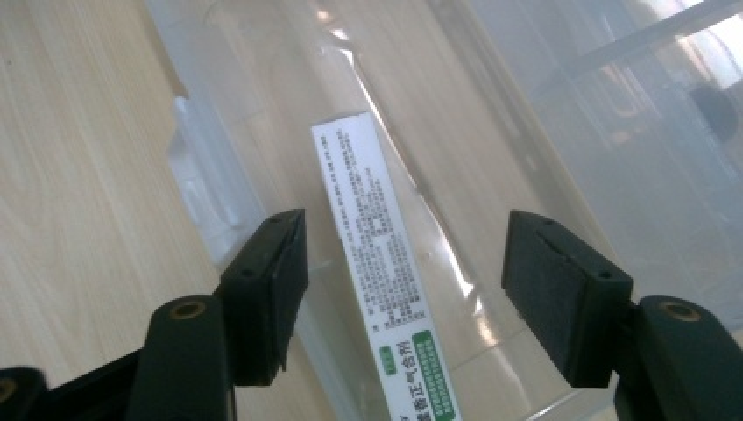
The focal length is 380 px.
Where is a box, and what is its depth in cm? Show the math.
Location: (377, 264)
Edge pixels: (353, 282), (414, 264)
Apparent size = √((414 - 353)² + (282 - 264)²) = 64 px
Real size ≈ 2.6 cm
Distance from the camera = focal length · real size / apparent size = 380 · 2.6 / 64 = 15.4 cm
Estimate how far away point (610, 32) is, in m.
0.283
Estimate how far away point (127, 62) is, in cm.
26.7
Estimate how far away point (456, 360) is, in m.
0.244
